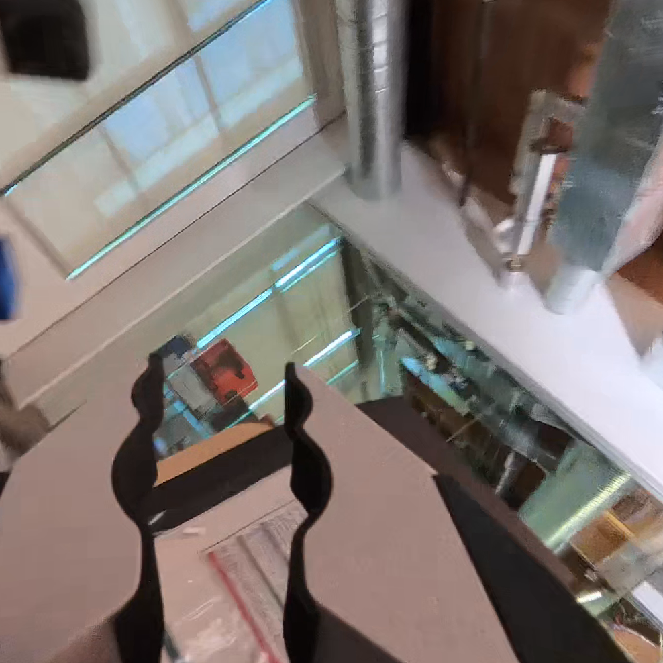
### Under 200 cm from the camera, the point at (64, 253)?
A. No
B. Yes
A.

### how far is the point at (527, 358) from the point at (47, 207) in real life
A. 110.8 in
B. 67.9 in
A.

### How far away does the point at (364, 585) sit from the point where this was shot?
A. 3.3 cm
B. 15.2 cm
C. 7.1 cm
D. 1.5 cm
C.

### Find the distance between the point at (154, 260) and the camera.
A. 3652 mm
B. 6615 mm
A.

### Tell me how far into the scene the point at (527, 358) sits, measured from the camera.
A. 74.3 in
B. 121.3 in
B.

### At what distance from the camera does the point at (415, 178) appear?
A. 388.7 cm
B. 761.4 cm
A.

